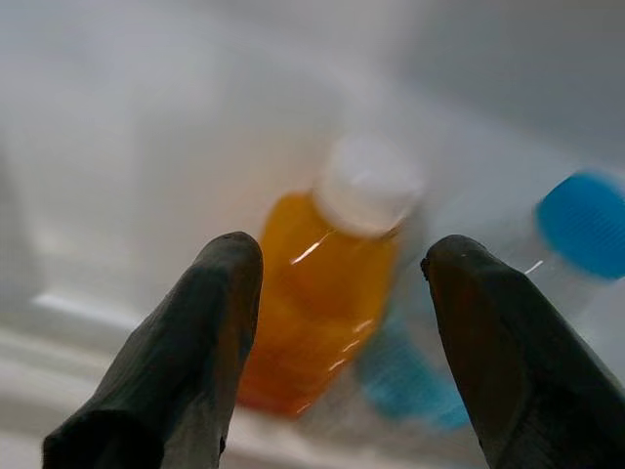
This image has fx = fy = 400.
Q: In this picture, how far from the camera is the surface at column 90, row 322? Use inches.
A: approximately 8 inches
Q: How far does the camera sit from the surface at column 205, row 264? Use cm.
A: approximately 8 centimetres
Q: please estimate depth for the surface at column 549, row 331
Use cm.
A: approximately 6 centimetres
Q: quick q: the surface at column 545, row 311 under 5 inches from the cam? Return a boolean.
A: true
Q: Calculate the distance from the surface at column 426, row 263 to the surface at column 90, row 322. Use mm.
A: approximately 180 millimetres
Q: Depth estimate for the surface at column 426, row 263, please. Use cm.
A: approximately 10 centimetres
